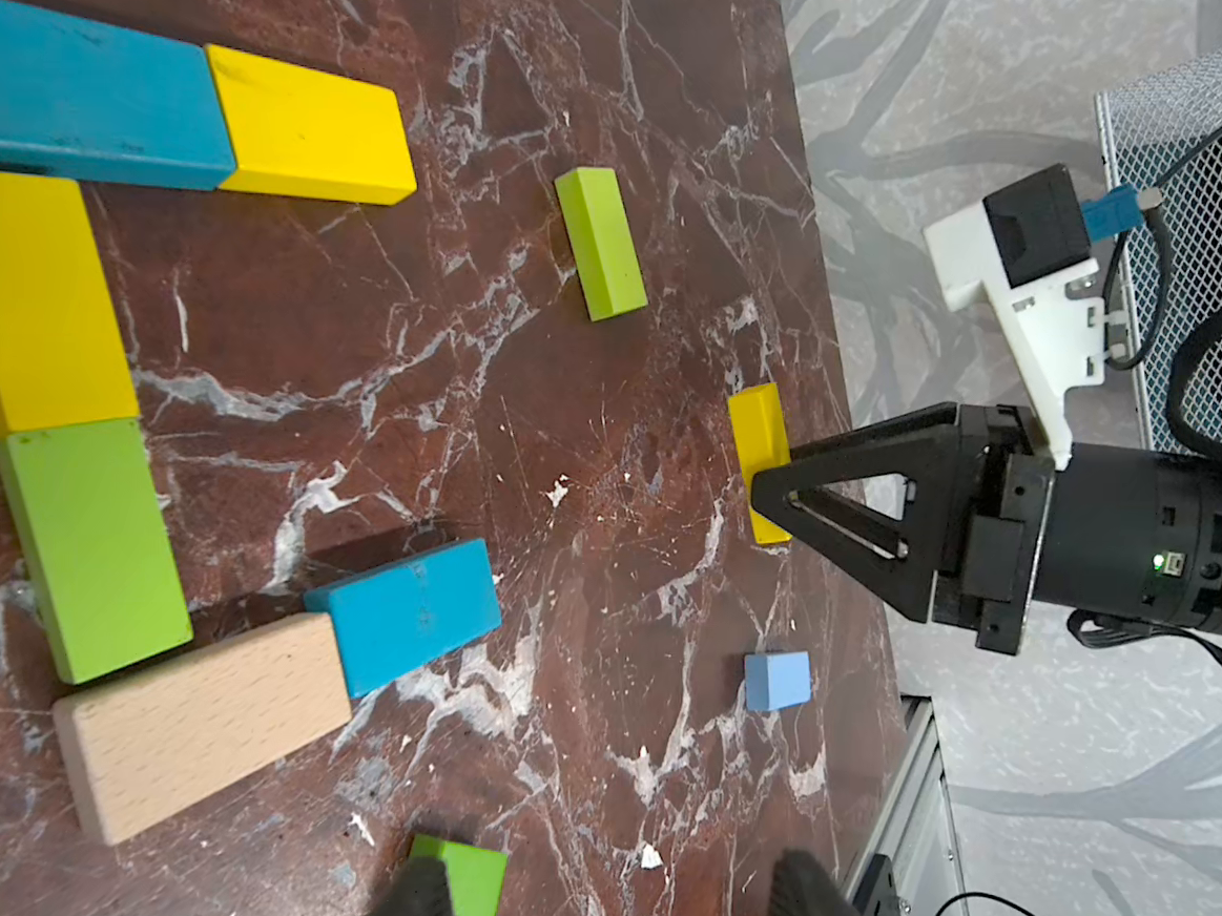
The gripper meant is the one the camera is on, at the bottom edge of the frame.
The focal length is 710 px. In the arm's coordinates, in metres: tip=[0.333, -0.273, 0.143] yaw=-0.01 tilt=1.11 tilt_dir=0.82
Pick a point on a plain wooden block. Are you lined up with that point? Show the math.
Plain wooden block: at (185, 726)
Going straight down, the gripper lands at: (209, 807)
Gap right in the picture ≈ -0.008 m
Gap up in the picture ≈ 0.017 m
Picture right, in the arm's axes = (cos(yaw), sin(yaw)) = (cos(-0.01), sin(-0.01)) = (1.000, -0.010)
Picture up, in the arm's axes = (-sin(yaw), cos(yaw)) = (0.010, 1.000)
Move = gap right × picture right + gap up × picture up = -0.008 × (1.000, -0.010) + 0.017 × (0.010, 1.000) = (-0.008, 0.017) m
Goal = tip + move = (0.333, -0.273) + (-0.008, 0.017) = (0.325, -0.256) m
Distance to move = √((-0.008)² + 0.017²) = 0.019 m
Lined up (within 0.02 m)? 0.019 < 0.02, so yes
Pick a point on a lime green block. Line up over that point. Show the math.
Lime green block: at (472, 867)
Going straight down, the gripper lands at: (209, 807)
Gap right in the picture ≈ 0.082 m
Gap up in the picture ≈ -0.026 m
Picture right, in the arm's axes = (cos(yaw), sin(yaw)) = (cos(-0.01), sin(-0.01)) = (1.000, -0.010)
Picture up, in the arm's axes = (-sin(yaw), cos(yaw)) = (0.010, 1.000)
Move = gap right × picture right + gap up × picture up = 0.082 × (1.000, -0.010) + (-0.026) × (0.010, 1.000) = (0.082, -0.027) m
Goal = tip + move = (0.333, -0.273) + (0.082, -0.027) = (0.415, -0.300) m
Distance to move = √(0.082² + (-0.027)²) = 0.086 m
Already lined up (within 0.02 m)? 0.086 ≥ 0.02, so no
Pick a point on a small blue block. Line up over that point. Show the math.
Small blue block: at (416, 608)
Going straight down, the gripper lands at: (209, 807)
Gap right in the picture ≈ 0.054 m
Gap up in the picture ≈ 0.046 m
Picture right, in the arm's axes = (cos(yaw), sin(yaw)) = (cos(-0.01), sin(-0.01)) = (1.000, -0.010)
Picture up, in the arm's axes = (-sin(yaw), cos(yaw)) = (0.010, 1.000)
Move = gap right × picture right + gap up × picture up = 0.054 × (1.000, -0.010) + 0.046 × (0.010, 1.000) = (0.054, 0.045) m
Goal = tip + move = (0.333, -0.273) + (0.054, 0.045) = (0.387, -0.228) m
Distance to move = √(0.054² + 0.045²) = 0.070 m
Already lined up (within 0.02 m)? 0.070 ≥ 0.02, so no
